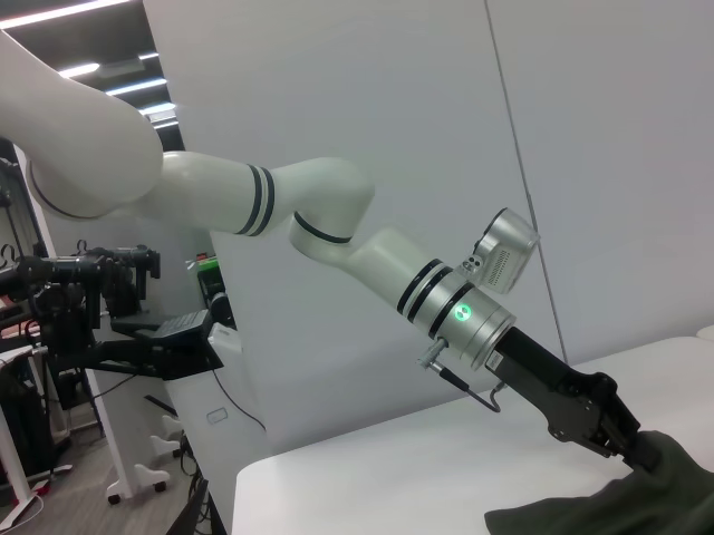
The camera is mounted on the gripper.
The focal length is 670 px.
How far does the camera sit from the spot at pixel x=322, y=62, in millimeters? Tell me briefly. About 794 millimeters from the camera.
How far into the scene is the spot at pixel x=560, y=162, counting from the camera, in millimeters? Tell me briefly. Around 847 millimeters.
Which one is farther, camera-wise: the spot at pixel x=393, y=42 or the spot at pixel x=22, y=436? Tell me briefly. The spot at pixel x=22, y=436.
